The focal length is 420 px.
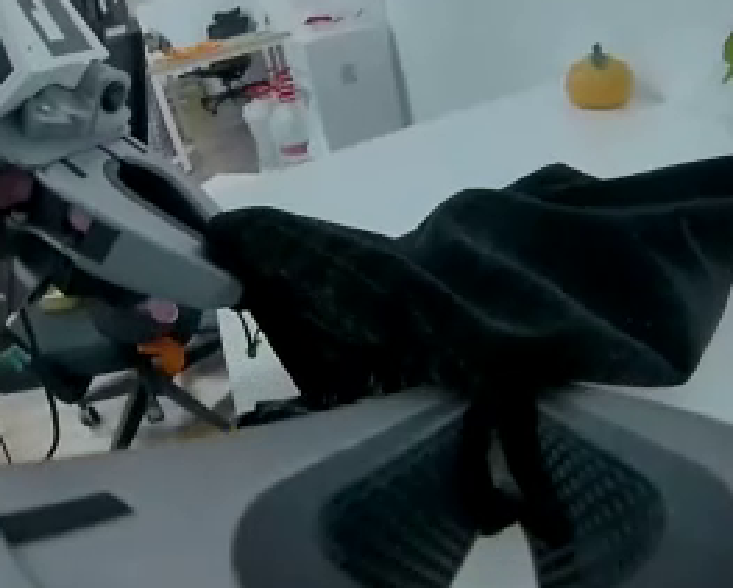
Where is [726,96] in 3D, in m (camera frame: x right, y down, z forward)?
(0.448, -0.230, 0.357)

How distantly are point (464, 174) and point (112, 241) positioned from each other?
1.151ft

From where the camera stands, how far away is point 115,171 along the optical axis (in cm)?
20.2

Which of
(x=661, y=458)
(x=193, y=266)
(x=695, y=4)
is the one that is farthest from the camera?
(x=695, y=4)

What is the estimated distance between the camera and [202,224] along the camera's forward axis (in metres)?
0.225

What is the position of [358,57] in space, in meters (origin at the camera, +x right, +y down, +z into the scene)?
(-0.062, -0.741, 1.223)

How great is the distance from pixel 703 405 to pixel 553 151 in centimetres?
33.8

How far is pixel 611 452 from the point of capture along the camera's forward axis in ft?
0.245

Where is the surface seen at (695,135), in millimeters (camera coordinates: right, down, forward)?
(382, -170, 366)

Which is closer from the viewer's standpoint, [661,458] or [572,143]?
[661,458]

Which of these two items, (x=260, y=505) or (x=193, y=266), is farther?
(x=193, y=266)

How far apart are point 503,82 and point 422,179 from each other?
52.8 cm

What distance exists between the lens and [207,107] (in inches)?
173.62

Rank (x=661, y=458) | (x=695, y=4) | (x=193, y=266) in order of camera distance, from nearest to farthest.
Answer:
1. (x=661, y=458)
2. (x=193, y=266)
3. (x=695, y=4)

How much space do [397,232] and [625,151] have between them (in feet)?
0.898

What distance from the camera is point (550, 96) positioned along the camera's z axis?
55.2 centimetres

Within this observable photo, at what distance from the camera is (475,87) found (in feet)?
2.981

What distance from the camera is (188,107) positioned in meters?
4.364

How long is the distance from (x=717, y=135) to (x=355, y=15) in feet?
3.954

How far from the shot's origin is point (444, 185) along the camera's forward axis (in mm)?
430

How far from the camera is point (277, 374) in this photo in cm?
29.2

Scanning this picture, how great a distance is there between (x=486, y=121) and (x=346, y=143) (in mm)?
916
